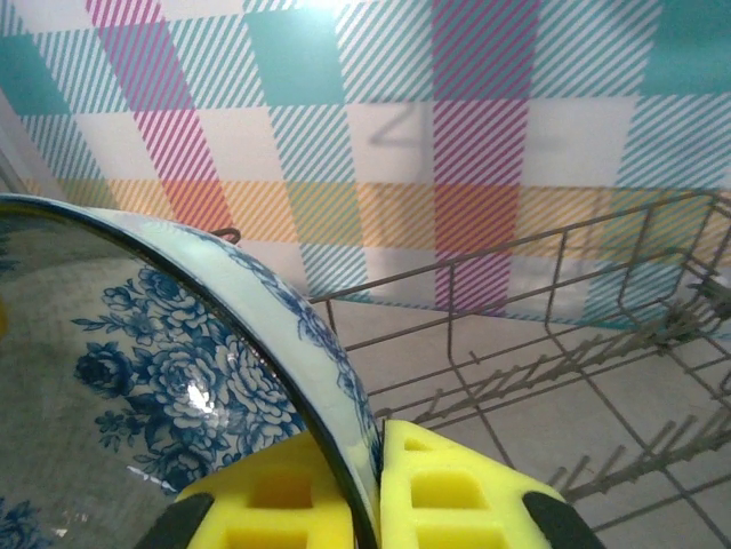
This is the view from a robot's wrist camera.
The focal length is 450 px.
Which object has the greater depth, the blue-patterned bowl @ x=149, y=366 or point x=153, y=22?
Point x=153, y=22
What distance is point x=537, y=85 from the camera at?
Roughly 39.5cm
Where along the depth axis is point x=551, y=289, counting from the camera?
Roughly 49.4cm
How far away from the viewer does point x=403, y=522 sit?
Roughly 5.7cm
